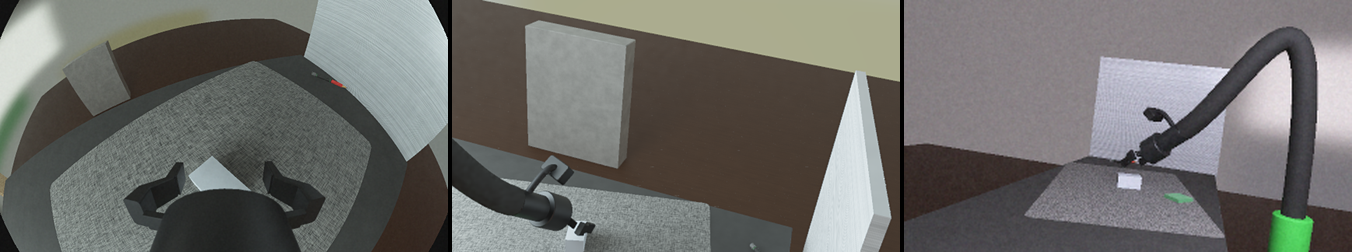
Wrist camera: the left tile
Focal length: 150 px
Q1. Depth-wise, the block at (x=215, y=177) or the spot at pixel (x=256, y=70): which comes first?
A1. The block at (x=215, y=177) is nearer.

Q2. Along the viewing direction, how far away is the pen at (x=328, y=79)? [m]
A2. 0.358 meters.

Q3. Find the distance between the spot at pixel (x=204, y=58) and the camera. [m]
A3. Approximately 2.155 meters.

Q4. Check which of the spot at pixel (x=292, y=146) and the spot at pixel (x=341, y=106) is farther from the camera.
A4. That would be the spot at pixel (x=341, y=106).

